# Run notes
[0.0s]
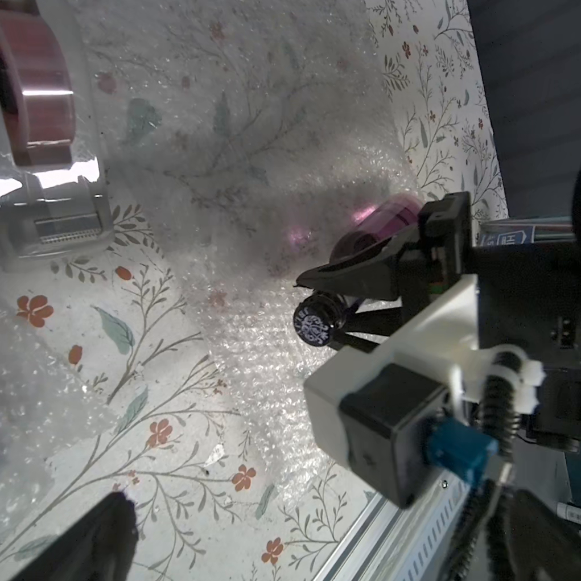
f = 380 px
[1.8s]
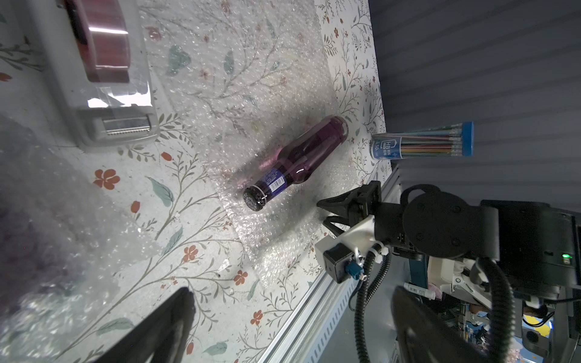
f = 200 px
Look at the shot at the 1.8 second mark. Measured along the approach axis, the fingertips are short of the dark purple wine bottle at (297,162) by 17.6 cm.
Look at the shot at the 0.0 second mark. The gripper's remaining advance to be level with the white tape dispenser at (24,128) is 10.7 cm.
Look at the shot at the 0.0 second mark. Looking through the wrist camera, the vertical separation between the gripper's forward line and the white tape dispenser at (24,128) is 7.3 cm up.
